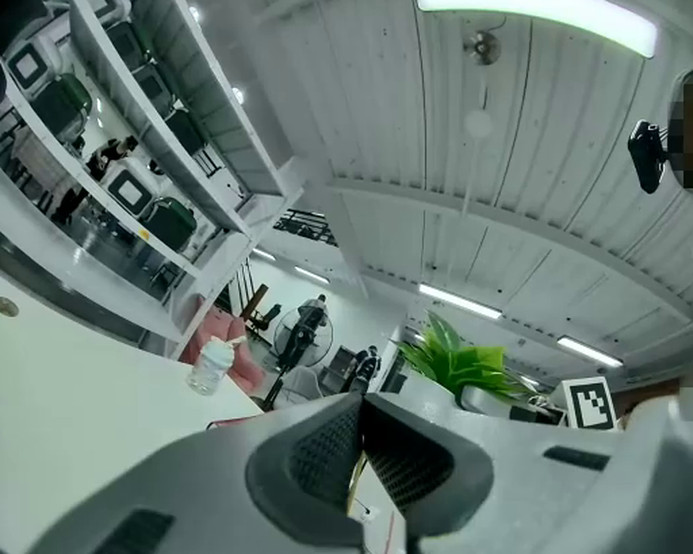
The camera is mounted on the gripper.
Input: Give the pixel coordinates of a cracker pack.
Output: No cracker pack in view, so I can't say.
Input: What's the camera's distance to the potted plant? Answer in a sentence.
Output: The estimated depth of the potted plant from the camera is 0.17 m.
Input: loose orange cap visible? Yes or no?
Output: No
